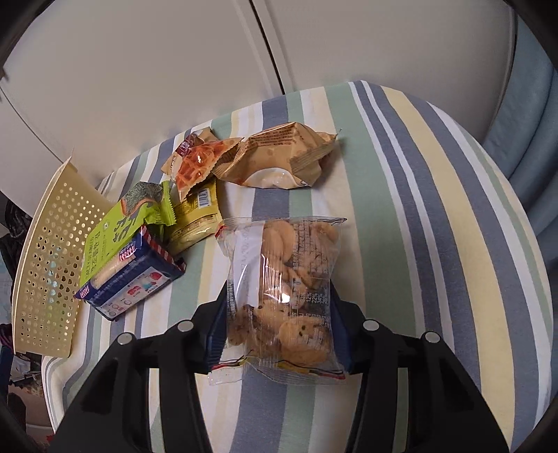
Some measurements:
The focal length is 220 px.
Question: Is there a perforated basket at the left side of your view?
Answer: Yes, a cream-coloured one.

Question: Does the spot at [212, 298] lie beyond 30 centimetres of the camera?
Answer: No

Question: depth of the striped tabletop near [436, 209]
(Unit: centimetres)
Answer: 13.0 centimetres

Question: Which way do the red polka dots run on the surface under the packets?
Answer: It has stripes, not red polka dots.

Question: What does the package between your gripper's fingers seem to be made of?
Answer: Clear plastic

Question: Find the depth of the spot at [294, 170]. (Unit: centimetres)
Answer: 14.0 centimetres

